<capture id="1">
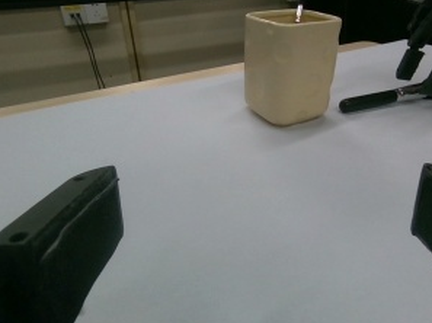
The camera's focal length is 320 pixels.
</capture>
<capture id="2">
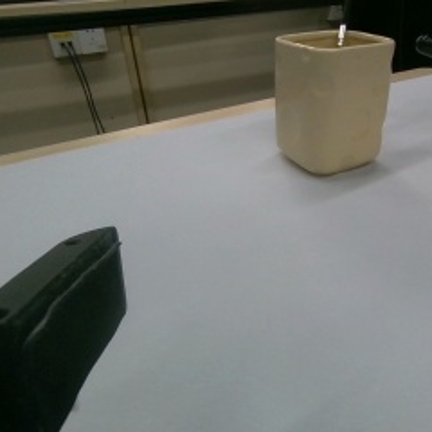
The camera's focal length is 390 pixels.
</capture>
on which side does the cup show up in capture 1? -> right
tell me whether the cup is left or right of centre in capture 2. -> right
